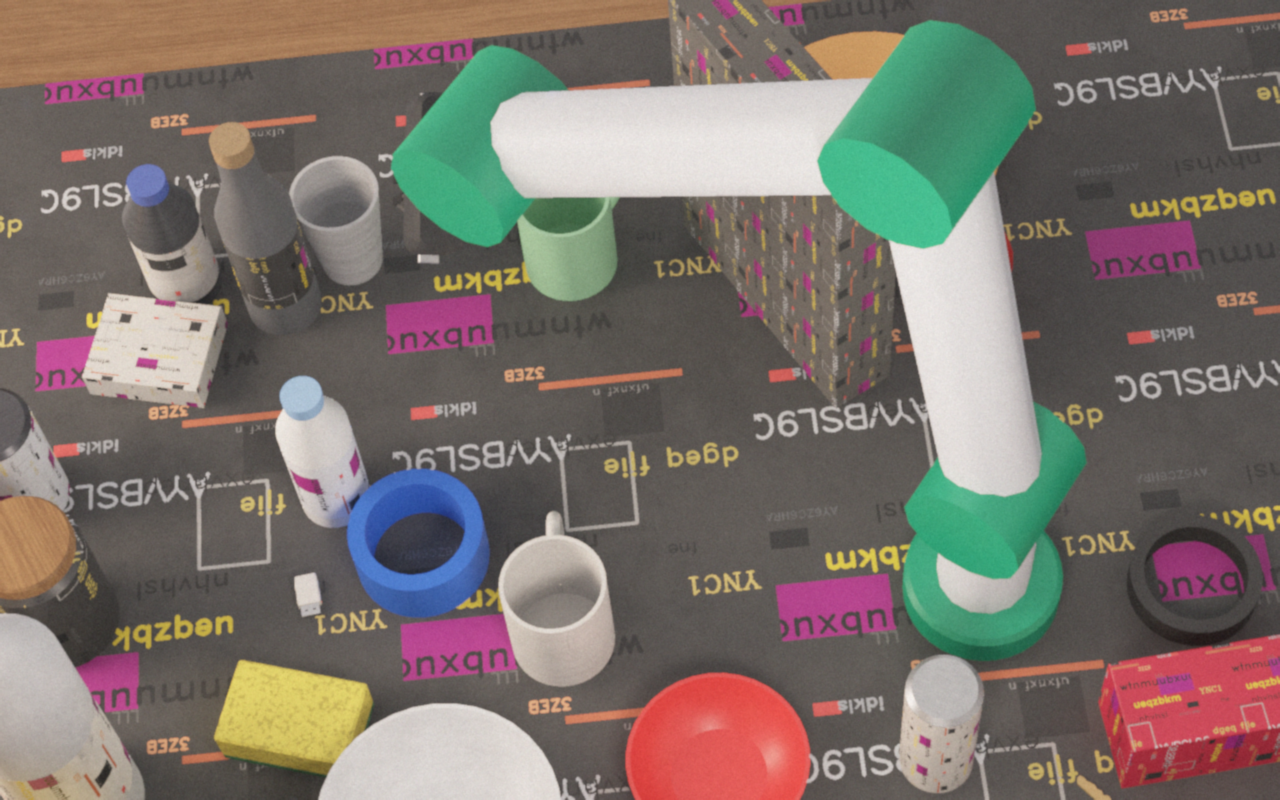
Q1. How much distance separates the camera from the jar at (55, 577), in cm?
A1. 181 cm

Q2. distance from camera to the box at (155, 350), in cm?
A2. 202 cm

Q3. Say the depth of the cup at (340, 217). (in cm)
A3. 208 cm

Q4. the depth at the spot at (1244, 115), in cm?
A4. 211 cm

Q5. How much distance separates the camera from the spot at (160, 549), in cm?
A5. 197 cm

